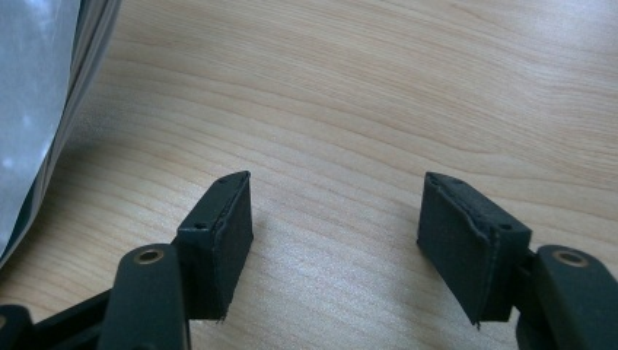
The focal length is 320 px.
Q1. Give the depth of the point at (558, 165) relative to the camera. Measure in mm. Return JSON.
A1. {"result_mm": 122}

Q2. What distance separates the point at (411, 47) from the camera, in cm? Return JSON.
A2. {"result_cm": 15.7}

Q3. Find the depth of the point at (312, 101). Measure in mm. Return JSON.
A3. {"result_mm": 139}

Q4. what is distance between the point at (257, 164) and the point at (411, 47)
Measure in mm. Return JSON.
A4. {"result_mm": 99}

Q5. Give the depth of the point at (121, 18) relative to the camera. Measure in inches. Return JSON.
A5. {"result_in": 6.7}

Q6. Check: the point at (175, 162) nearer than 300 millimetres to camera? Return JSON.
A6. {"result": true}

